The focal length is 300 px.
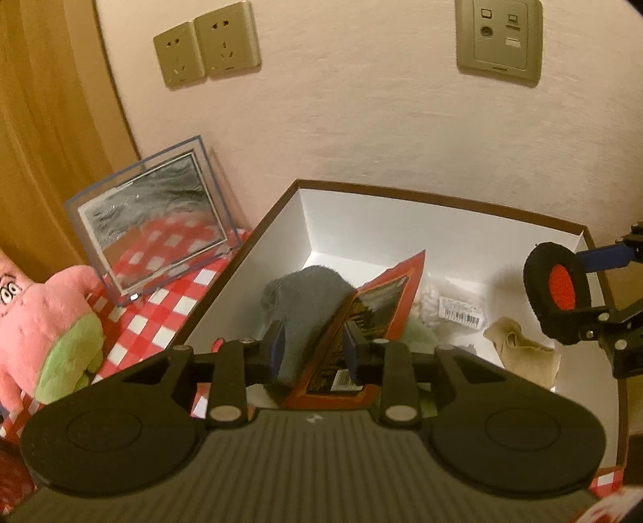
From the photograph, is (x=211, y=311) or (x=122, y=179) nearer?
(x=211, y=311)

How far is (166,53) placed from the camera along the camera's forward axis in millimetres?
307

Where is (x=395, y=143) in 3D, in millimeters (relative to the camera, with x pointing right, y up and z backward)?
(88, 120, -302)

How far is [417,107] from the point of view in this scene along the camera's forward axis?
26.4 cm

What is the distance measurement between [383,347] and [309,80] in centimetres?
29.3

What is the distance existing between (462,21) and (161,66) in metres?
0.38

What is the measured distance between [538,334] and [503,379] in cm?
29.1

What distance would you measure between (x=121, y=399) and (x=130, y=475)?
0.085 feet

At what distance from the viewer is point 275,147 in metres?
0.37

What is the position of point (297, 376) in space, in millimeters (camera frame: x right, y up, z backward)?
(-14, -109, -253)

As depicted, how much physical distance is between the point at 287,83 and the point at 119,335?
1.296 ft

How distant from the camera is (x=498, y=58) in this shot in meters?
0.19

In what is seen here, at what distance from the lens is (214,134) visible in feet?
1.27

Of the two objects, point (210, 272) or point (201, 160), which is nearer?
point (201, 160)

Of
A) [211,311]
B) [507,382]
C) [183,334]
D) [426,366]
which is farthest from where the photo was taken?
[211,311]

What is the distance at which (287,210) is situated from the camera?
0.33 metres

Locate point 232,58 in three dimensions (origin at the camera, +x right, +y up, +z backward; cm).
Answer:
(-9.7, 23.1, -29.0)

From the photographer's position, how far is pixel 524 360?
23.2 centimetres

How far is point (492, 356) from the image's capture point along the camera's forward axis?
26.1 centimetres

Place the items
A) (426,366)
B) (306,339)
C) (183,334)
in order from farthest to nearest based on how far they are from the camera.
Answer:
1. (306,339)
2. (183,334)
3. (426,366)

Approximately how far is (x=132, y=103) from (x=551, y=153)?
604mm

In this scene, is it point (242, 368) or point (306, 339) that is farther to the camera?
point (306, 339)

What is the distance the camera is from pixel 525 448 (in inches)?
1.54
